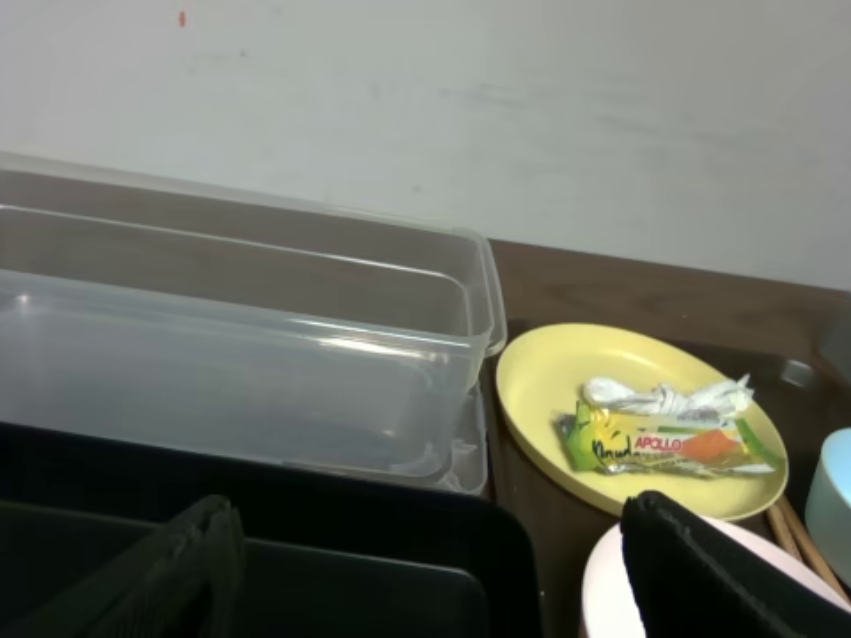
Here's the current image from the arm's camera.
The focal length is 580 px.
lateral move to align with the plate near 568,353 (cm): right by 10
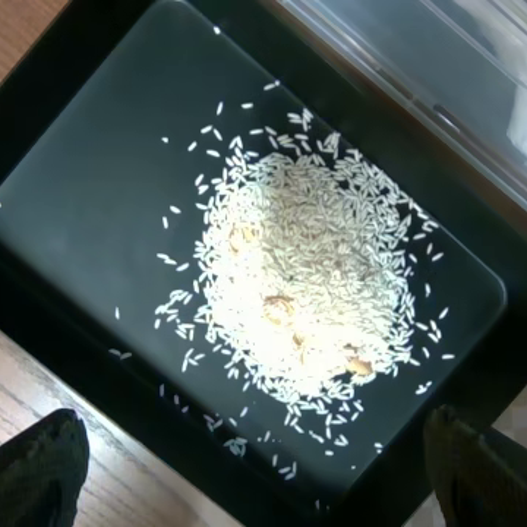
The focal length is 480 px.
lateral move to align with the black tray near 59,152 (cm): left by 10
